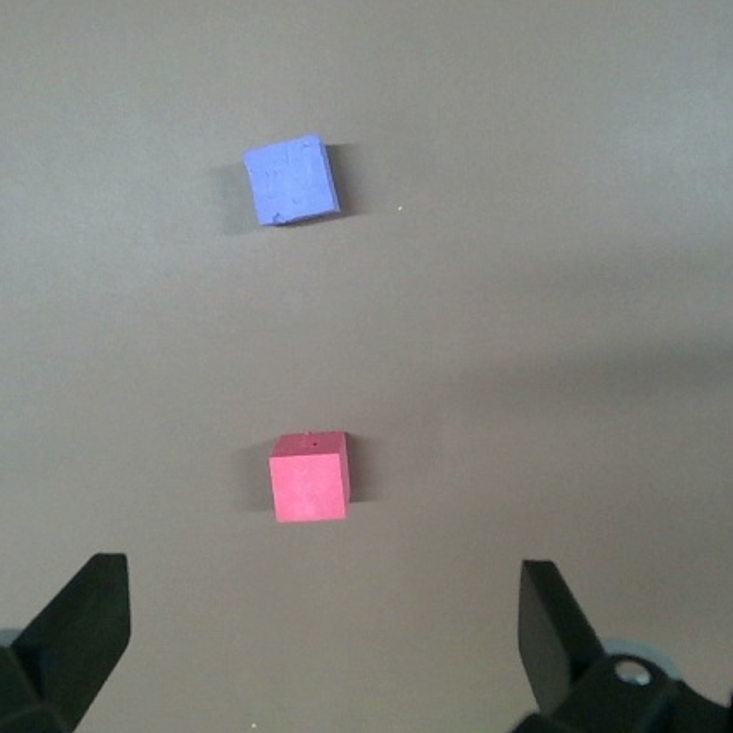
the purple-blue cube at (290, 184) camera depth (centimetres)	51.7
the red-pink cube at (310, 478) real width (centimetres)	6.7
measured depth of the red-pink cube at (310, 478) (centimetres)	55.8
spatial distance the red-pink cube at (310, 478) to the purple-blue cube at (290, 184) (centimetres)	24.1
